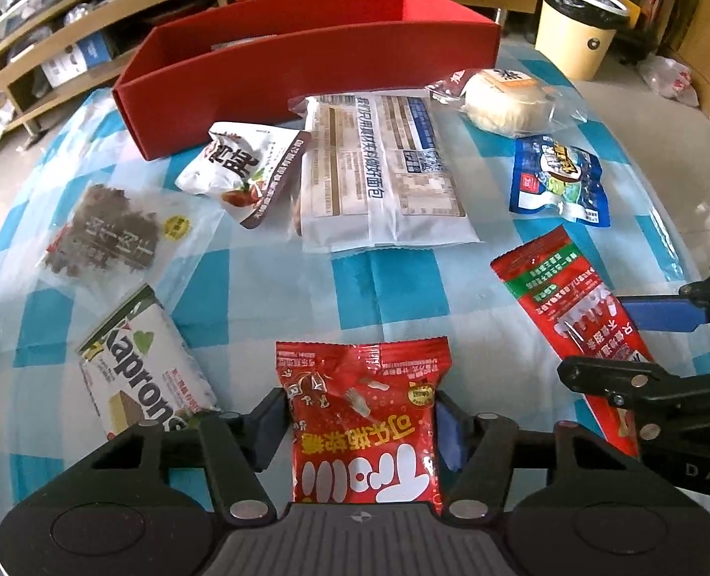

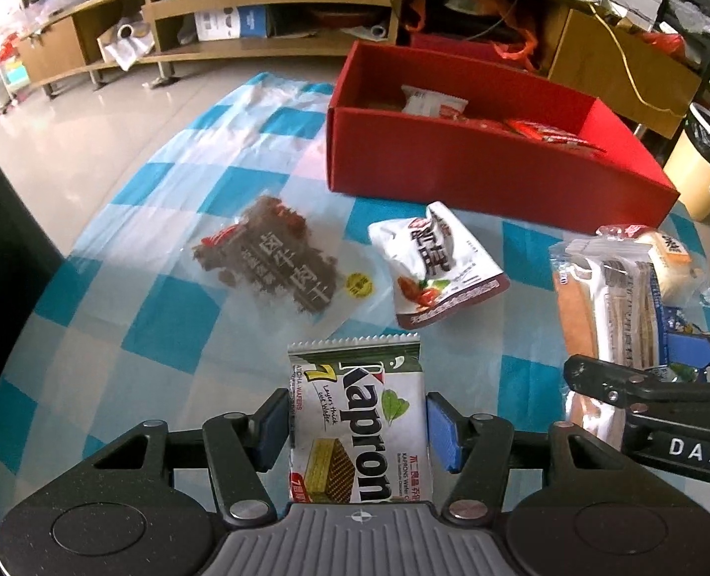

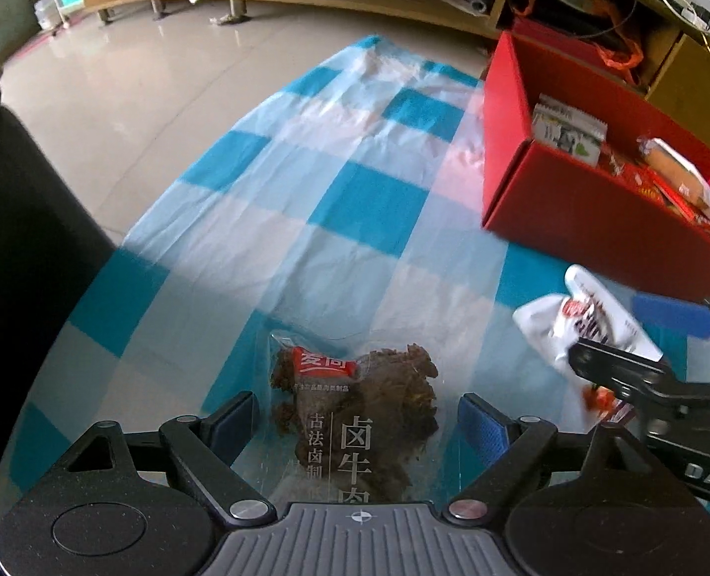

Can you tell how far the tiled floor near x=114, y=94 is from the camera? 73.0 cm
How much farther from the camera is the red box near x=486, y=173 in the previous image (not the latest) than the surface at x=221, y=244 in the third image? 4.1 cm
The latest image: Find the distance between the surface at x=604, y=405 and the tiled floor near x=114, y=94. 112.5 cm
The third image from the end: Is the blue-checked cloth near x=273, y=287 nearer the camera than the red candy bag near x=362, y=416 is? no
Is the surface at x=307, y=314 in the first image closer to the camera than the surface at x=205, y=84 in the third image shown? yes
